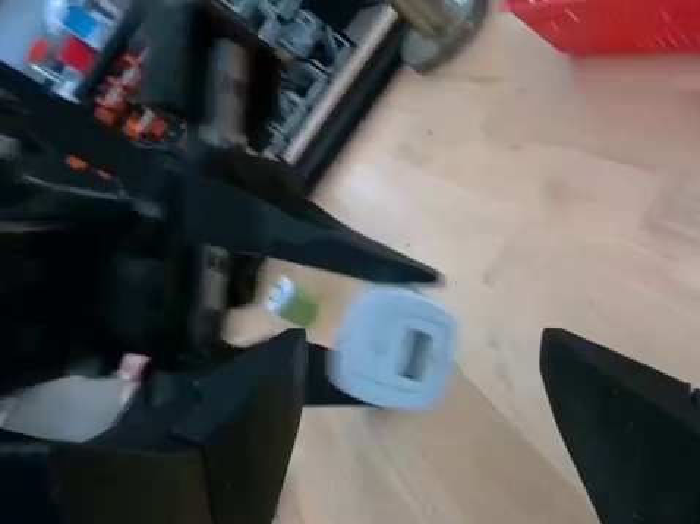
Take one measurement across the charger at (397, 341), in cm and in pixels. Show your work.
Physical size ≈ 3.1 cm
Edge pixels: (374, 404), (416, 291)
Apparent size = sqrt((416 - 374)^2 + (404 - 291)^2) = 121 px
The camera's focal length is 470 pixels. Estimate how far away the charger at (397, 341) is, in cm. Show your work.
Distance from the camera = focal length * physical size / apparent size = 470 * 3.1 / 121 = 12.0 cm
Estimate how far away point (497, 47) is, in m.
0.399
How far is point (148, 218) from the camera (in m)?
0.157
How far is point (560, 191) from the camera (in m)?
0.271
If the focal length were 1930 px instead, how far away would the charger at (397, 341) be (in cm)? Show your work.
Distance from the camera = focal length * physical size / apparent size = 1930 * 3.1 / 121 = 49.4 cm
